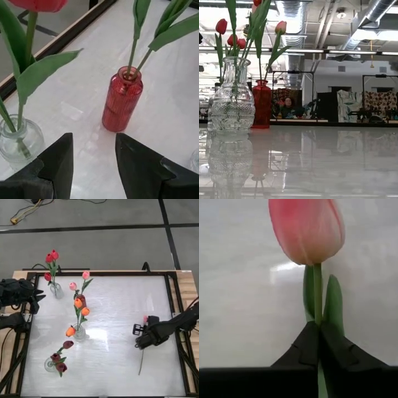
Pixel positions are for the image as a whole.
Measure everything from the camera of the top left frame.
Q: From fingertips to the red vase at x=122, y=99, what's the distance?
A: 20.1 cm
